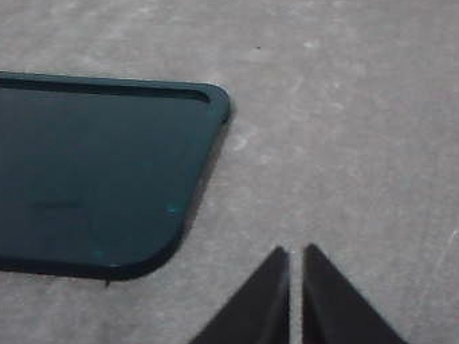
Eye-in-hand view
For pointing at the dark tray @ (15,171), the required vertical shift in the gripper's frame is down.
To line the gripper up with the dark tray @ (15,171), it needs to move 15 centimetres to the left.
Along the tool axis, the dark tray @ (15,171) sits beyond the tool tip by 19 centimetres.
